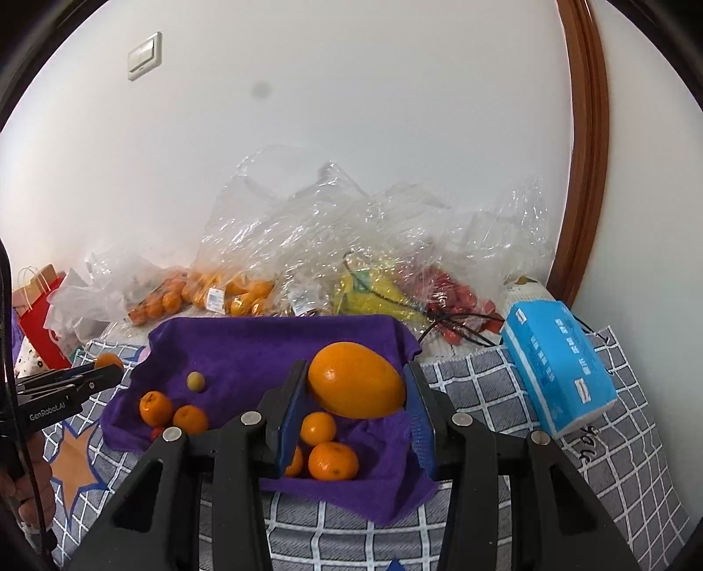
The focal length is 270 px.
How far back from the lens is the spot at pixel (335, 159), in inches?
Answer:
Around 14.6 in
How far into the scene is the blue tissue pack, counting from the camera, in inches? (Use "N/A" if it's out of view.)
Answer:
Around 8.0 in
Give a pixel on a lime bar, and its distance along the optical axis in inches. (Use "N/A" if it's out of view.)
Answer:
N/A
